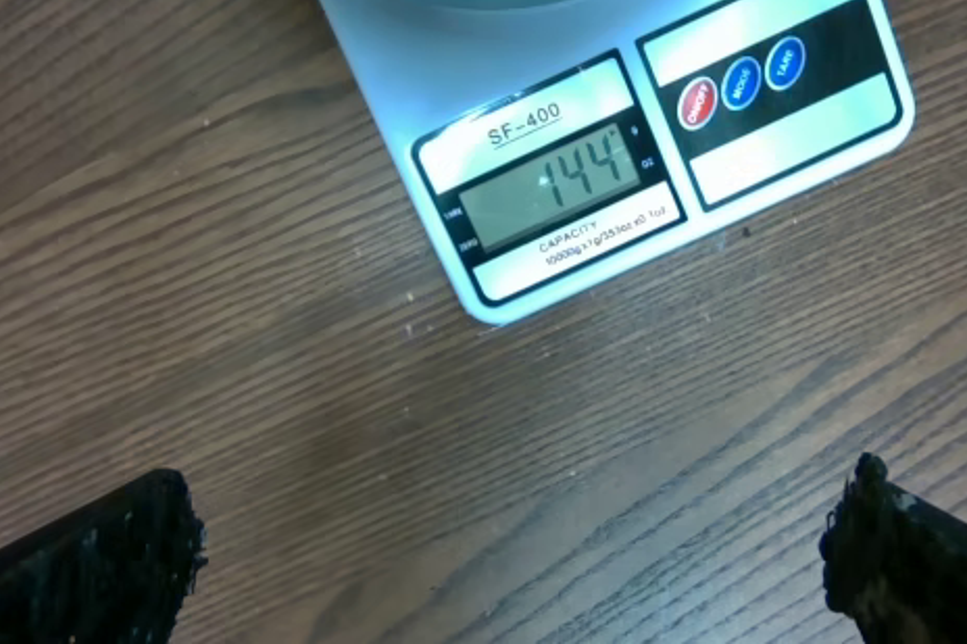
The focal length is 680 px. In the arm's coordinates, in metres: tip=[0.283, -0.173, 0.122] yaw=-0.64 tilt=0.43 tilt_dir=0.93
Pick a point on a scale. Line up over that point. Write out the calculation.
Scale: at (774, 142)
Where the gripper would land: (525, 362)
Offset right in the picture ≈ 0.076 m
Offset up in the picture ≈ 0.070 m
Picture right, in the arm's axes = (cos(yaw), sin(yaw)) = (cos(-0.64), sin(-0.64)) = (0.802, -0.597)
Picture up, in the arm's axes = (-sin(yaw), cos(yaw)) = (0.597, 0.802)
Move = offset right · picture right + offset up · picture up = 0.076 · (0.802, -0.597) + 0.070 · (0.597, 0.802) = (0.103, 0.011) m
Goal = tip + move = (0.283, -0.173) + (0.103, 0.011) = (0.386, -0.162) m
Distance to move = √(0.103² + 0.011²) = 0.104 m
Lined up before moving (within 0.02 m)? 0.104 ≥ 0.02, so no
